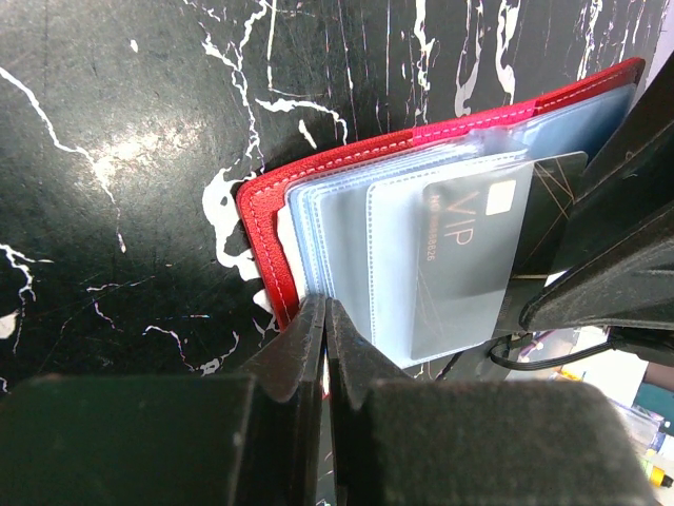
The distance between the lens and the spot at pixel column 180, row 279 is 11 cm.
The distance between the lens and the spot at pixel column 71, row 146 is 8 cm.
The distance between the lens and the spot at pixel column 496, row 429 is 3 cm.
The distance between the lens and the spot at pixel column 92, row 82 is 8 cm.
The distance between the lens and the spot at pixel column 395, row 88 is 15 cm.
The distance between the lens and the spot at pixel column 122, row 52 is 8 cm.
